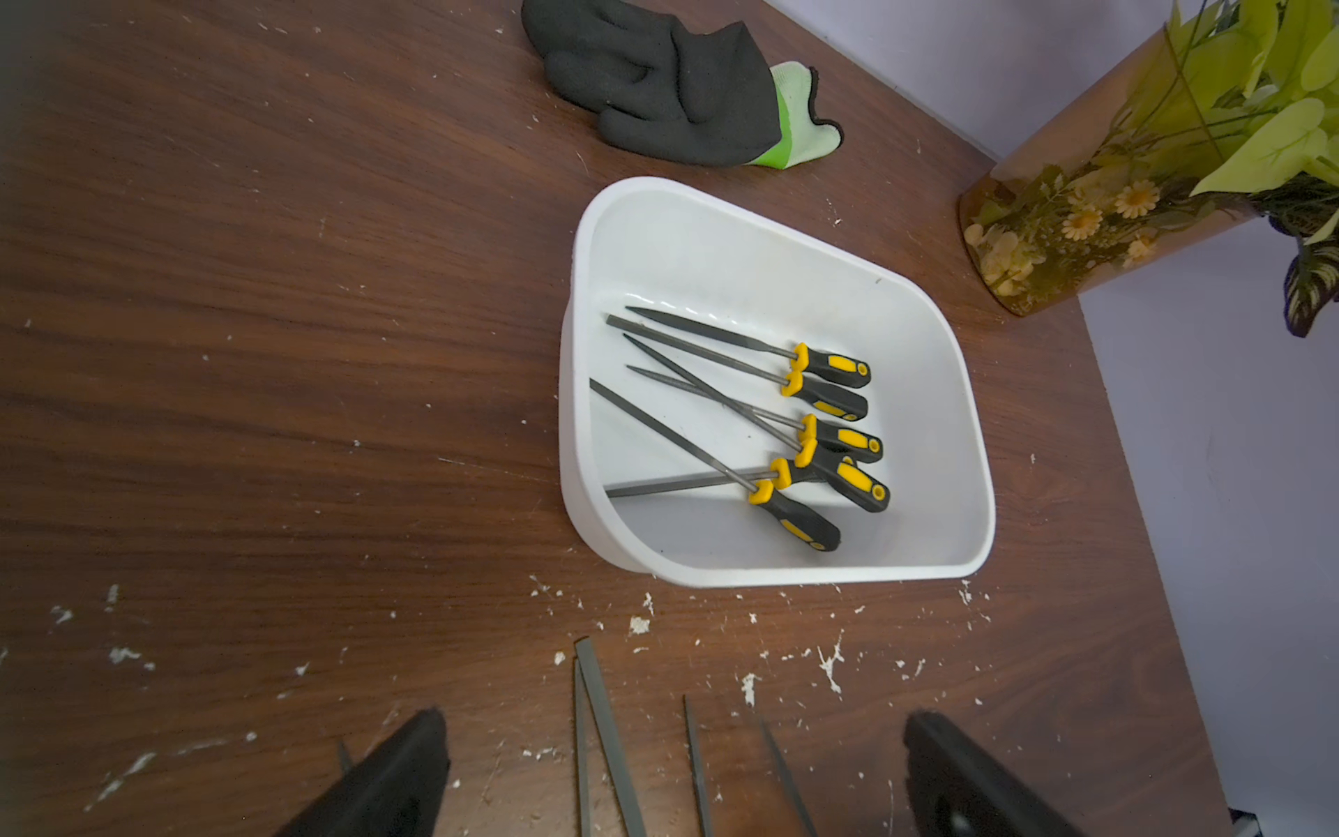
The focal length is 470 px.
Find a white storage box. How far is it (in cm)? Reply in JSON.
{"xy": [676, 251], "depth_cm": 23.5}
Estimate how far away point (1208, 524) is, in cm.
51.2
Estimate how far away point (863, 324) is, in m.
0.302
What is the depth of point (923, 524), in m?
0.288
